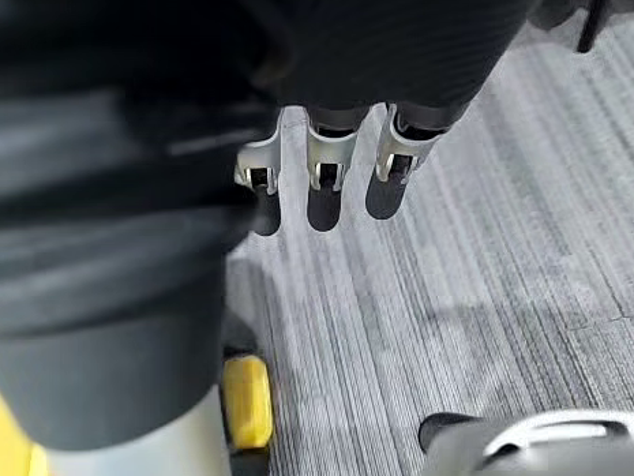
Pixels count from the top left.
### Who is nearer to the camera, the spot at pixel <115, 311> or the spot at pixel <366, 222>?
The spot at pixel <115, 311>

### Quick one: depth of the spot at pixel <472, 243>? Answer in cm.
Around 57.9 cm

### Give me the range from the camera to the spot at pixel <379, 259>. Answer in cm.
Around 61.1 cm

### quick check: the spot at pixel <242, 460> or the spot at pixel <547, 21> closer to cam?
The spot at pixel <242, 460>

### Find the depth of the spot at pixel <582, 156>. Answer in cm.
Around 57.4 cm

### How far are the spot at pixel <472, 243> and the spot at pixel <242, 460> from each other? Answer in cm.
Around 42.5 cm

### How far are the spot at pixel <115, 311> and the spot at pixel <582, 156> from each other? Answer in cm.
Around 65.9 cm

